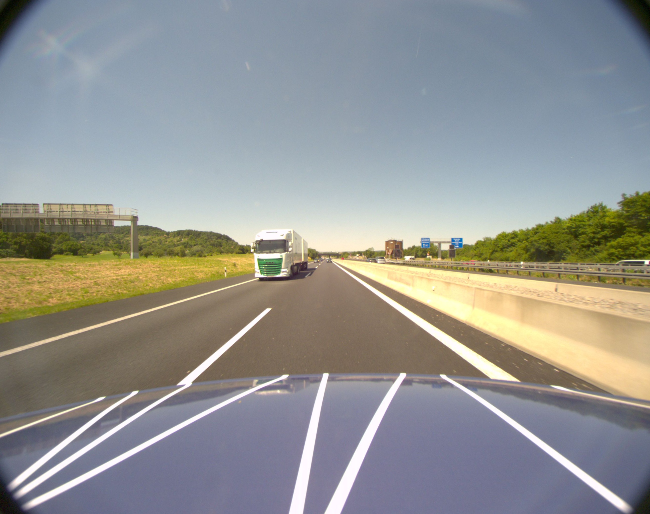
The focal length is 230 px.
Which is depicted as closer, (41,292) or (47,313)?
(47,313)

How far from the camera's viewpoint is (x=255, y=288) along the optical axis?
13292 millimetres

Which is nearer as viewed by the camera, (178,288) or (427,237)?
(178,288)

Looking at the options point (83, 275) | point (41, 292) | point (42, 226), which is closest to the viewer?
point (41, 292)

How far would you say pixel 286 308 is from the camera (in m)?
7.67

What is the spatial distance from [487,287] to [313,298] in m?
6.14

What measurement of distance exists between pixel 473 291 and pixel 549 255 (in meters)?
66.0

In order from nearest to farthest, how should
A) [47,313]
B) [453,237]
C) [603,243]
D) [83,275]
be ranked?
1. [47,313]
2. [83,275]
3. [603,243]
4. [453,237]

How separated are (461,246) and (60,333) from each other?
88.6 m

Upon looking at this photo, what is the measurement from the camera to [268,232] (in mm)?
18416

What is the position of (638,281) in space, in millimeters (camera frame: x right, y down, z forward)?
(20873, 1493, 15270)

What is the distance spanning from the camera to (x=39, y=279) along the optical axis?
12.2m

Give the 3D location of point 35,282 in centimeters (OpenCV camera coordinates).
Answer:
(-1516, 120, 1190)

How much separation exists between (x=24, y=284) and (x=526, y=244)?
276ft

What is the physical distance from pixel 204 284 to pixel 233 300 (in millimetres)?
8362

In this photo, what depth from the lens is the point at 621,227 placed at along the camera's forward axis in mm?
37863

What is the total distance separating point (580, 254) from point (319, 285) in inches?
2309

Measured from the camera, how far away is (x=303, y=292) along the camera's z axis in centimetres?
1125

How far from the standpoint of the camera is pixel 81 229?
32.8m

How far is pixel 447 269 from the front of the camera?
3329 centimetres

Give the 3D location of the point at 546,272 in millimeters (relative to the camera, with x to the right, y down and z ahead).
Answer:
(18565, 1068, 19233)

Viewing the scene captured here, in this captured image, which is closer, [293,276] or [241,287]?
[241,287]

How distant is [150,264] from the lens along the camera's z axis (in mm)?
22616
